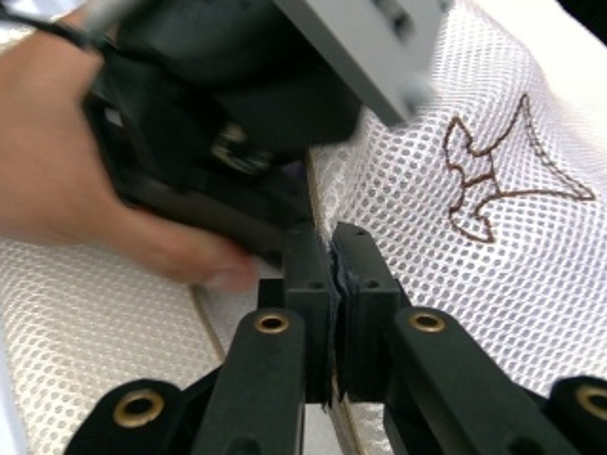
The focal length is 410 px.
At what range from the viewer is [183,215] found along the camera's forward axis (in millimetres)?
97

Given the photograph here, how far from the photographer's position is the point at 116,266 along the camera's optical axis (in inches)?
6.82

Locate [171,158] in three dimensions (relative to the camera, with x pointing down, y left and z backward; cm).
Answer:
(-1.4, 2.6, -8.0)

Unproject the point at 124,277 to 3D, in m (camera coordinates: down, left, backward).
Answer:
(0.021, 0.076, -0.172)

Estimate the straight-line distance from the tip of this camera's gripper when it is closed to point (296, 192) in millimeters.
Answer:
26

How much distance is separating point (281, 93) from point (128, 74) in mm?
30

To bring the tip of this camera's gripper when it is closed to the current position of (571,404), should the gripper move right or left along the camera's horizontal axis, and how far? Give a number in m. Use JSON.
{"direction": "right", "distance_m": 0.039}

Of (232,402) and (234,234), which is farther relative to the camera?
(234,234)

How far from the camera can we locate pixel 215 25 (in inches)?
2.55

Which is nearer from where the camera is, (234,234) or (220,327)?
(234,234)

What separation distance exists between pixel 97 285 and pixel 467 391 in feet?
0.496

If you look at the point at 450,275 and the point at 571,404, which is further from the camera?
the point at 450,275

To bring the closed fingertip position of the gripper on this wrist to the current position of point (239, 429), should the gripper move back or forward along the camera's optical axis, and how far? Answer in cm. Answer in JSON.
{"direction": "back", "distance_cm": 5.2}

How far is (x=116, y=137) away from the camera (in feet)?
0.284

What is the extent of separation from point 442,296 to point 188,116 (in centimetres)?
12.9

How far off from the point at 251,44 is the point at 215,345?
0.438 feet

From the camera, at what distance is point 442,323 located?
0.286 feet

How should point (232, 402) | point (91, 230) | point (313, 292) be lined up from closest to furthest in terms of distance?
1. point (232, 402)
2. point (313, 292)
3. point (91, 230)

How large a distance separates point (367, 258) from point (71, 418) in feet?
0.405

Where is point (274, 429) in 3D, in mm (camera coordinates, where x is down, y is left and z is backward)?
(30, 4, -61)

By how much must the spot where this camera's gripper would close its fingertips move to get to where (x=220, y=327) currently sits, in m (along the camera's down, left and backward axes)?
(0.035, 0.039, -0.060)

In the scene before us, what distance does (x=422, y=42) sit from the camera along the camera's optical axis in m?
0.062

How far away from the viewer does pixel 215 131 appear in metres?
0.085

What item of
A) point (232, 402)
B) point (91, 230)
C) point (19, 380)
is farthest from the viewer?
point (19, 380)

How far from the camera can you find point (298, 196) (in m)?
0.130

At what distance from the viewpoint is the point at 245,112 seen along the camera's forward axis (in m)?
0.076

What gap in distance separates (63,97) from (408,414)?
0.331 feet
